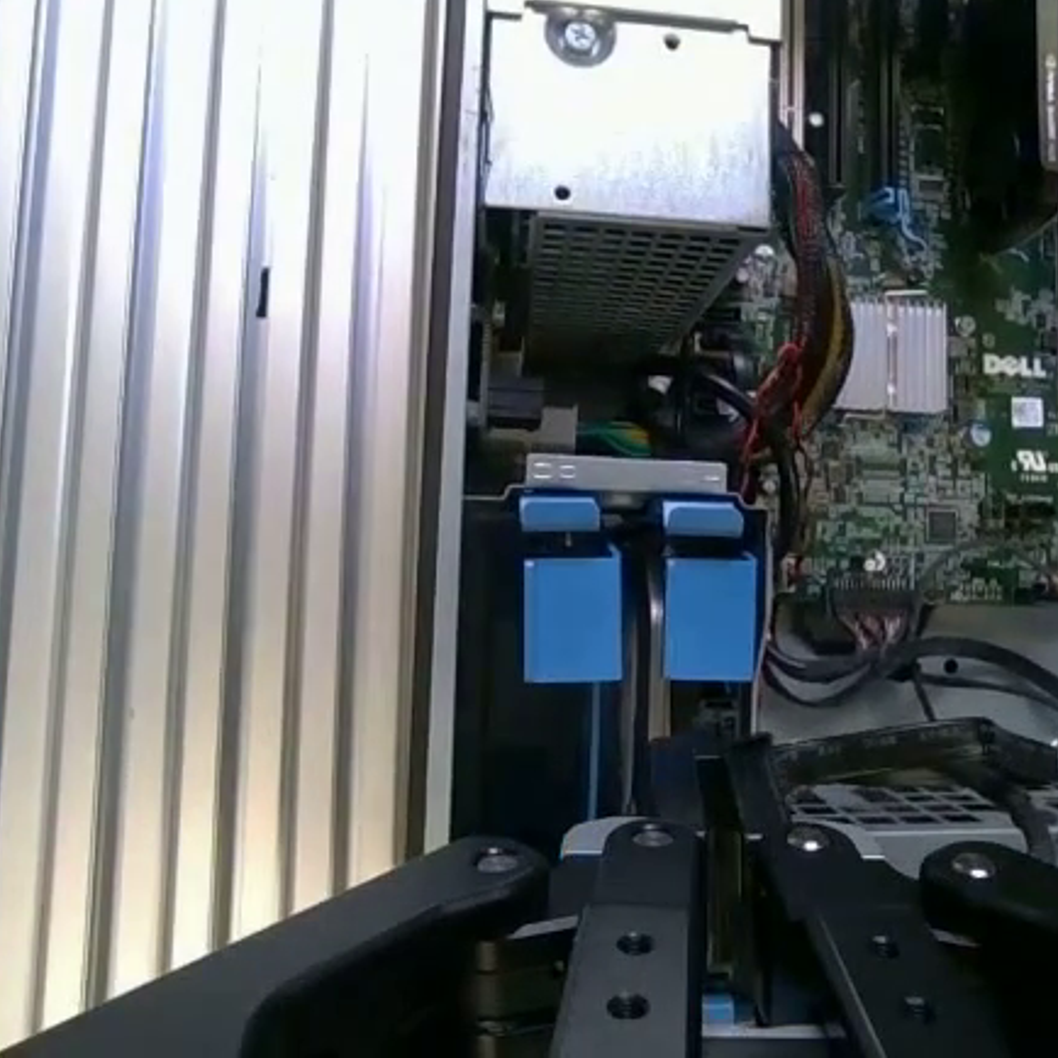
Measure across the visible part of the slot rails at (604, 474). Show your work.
Real span ≈ 4.3 cm
Edges: (526, 470), (725, 481)
Span in pixels = √((725 - 526)² + (481 - 470)²) = 199 px
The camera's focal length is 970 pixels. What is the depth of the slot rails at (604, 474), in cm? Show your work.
Distance from the camera = focal length × real span / span in pixels = 970 × 4.3 / 199 = 21.0 cm
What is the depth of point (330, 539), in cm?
35.4
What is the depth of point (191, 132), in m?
0.357
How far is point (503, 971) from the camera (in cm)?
9.8
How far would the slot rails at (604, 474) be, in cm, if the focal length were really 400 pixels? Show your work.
Distance from the camera = focal length × real span / span in pixels = 400 × 4.3 / 199 = 8.6 cm
